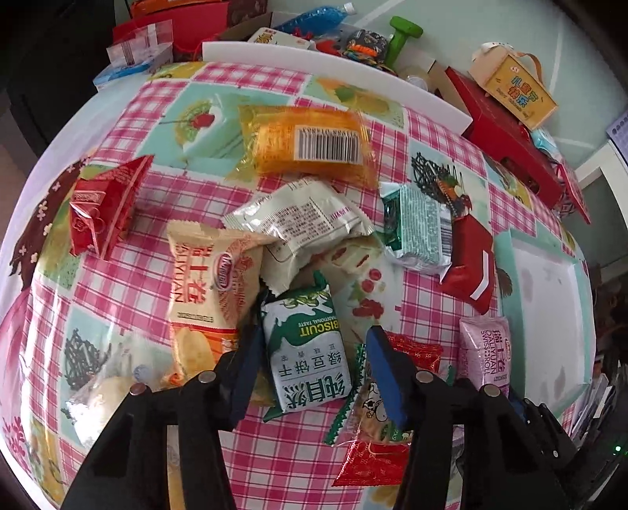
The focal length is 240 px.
Query: Is the camera more than 0.048 m away from the green biscuit packet located at [304, 348]?
Result: Yep
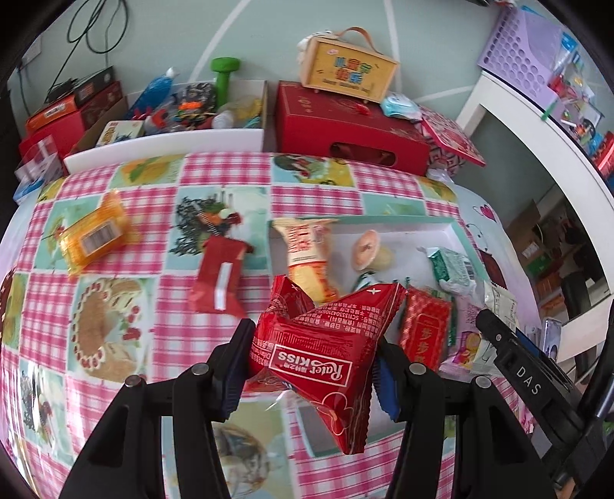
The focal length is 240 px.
Query: Is the camera more than 0.5 m away from the cream-and-orange packet located at [309, 253]?
Result: Nope
